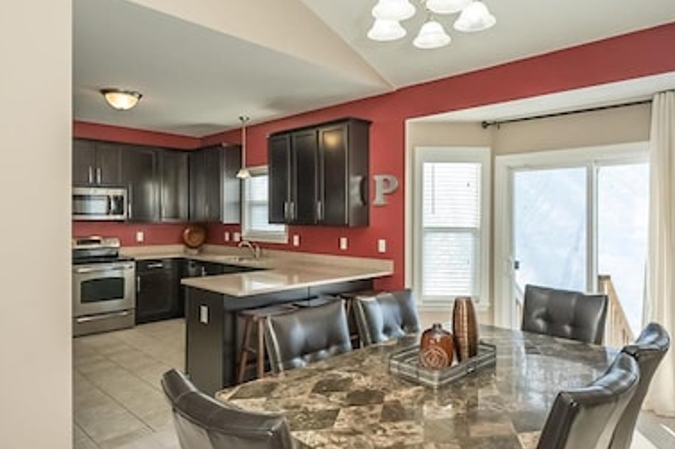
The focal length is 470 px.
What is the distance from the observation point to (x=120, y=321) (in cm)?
577

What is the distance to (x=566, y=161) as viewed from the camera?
3.94m

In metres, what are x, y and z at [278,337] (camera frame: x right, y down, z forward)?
(-0.26, 0.51, 2.15)

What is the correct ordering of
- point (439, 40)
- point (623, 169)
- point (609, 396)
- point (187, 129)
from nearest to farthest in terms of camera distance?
point (609, 396) → point (439, 40) → point (623, 169) → point (187, 129)

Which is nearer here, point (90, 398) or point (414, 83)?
point (90, 398)

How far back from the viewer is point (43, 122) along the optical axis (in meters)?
2.44

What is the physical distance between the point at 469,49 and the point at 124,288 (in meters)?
4.75

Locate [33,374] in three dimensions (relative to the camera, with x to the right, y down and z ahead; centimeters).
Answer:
(-153, 76, 243)

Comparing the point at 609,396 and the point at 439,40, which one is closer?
the point at 609,396

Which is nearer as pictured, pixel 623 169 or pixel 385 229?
pixel 623 169

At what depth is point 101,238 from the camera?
6.05 meters

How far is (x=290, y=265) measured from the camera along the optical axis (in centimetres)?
558

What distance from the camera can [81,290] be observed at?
5410 millimetres

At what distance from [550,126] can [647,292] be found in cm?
157

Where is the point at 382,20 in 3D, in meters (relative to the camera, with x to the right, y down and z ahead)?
(0.19, -0.84, 1.91)

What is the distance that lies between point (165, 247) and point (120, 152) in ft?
4.92

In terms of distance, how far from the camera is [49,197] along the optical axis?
246 cm

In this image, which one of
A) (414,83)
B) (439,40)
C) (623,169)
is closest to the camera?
(439,40)

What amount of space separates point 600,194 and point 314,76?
102 inches

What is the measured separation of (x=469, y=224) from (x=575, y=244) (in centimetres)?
92

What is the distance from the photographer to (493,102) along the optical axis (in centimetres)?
380

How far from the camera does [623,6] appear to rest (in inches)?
112

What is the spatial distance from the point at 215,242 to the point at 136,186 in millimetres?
1339
